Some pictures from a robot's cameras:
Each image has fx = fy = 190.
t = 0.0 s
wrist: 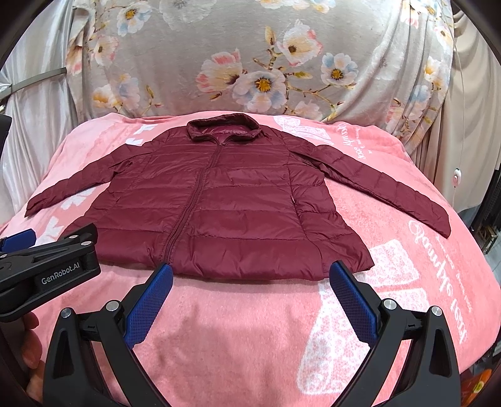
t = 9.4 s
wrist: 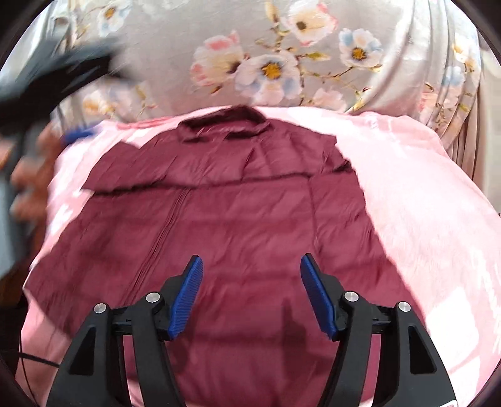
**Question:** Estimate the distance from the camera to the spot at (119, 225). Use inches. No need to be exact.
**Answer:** roughly 9 in

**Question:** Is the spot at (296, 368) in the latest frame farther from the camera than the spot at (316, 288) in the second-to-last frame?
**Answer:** no

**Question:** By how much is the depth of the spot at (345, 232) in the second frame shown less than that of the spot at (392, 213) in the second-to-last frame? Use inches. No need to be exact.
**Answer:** 6 in

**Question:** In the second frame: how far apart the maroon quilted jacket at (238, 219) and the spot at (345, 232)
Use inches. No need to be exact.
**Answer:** roughly 5 in

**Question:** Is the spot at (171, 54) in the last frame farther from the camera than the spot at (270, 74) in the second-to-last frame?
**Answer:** no

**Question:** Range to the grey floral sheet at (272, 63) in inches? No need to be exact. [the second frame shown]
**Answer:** roughly 19 in

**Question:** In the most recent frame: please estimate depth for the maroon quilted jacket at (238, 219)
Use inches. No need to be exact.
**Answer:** roughly 8 in

